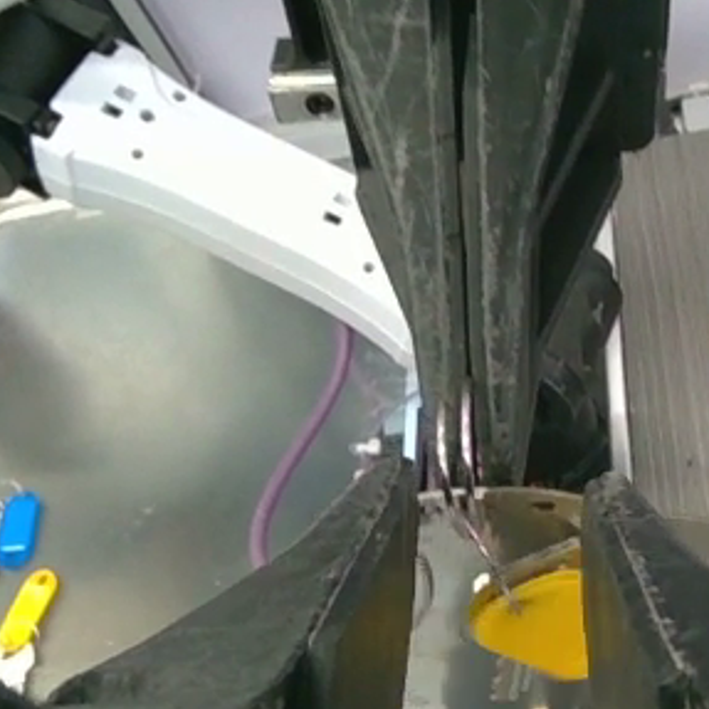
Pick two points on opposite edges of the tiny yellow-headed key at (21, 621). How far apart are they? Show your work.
Real size: about 4.9 cm
Endpoints: (6, 653), (48, 569)
Apparent size = sqrt((48 - 6)^2 + (653 - 569)^2) = 94 px
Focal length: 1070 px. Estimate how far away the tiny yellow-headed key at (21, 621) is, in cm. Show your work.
Depth = focal length * real size / apparent size = 1070 * 4.9 / 94 = 55.8 cm
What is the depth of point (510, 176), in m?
0.155
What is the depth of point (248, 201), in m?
0.450
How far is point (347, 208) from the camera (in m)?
0.460
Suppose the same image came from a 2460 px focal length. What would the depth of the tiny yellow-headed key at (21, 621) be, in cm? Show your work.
Depth = focal length * real size / apparent size = 2460 * 4.9 / 94 = 128.2 cm
